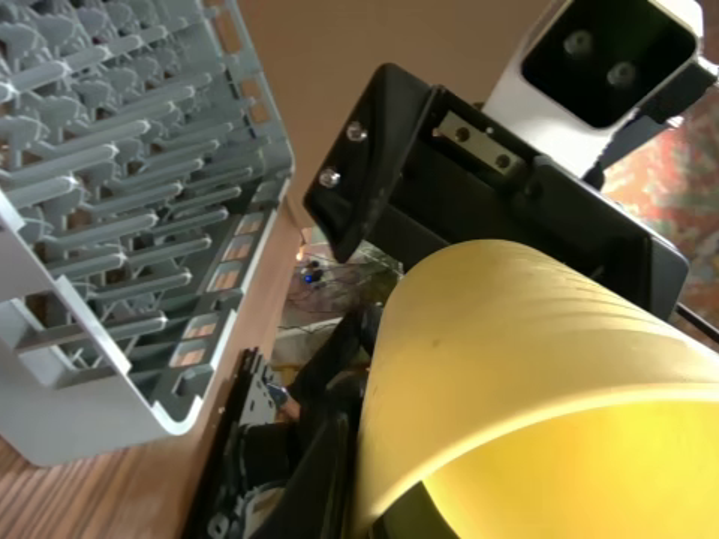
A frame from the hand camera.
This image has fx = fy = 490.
Work out how far the cup at column 554, row 376 is from the camera's viewpoint.
A: 0.09 metres
B: 0.06 metres
B
Report the point-to-point distance between the point at column 63, row 190 and the cup at column 554, row 376.
A: 0.29 metres
B: 0.53 metres
A
In three-dimensional space, how far apart are the point at column 644, row 231 and the point at column 243, row 484?
A: 0.65 metres
B: 0.45 metres
B
